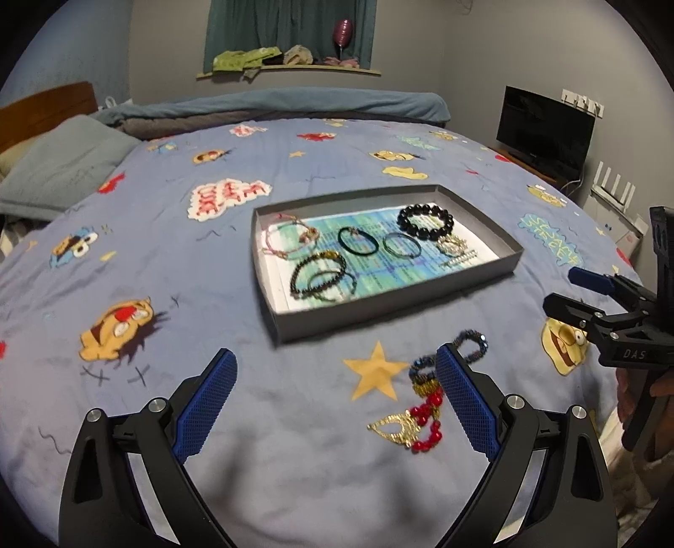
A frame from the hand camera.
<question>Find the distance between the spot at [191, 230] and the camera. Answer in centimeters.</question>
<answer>32.6 cm</answer>
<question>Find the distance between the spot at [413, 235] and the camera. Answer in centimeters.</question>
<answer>32.9 cm</answer>
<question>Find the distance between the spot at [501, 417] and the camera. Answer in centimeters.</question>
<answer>6.1 cm</answer>
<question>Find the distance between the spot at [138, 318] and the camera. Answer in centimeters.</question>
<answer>20.6 cm</answer>
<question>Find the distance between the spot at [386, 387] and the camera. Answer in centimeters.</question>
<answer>18.4 cm</answer>
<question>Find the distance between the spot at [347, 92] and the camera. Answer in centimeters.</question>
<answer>103.9 cm</answer>
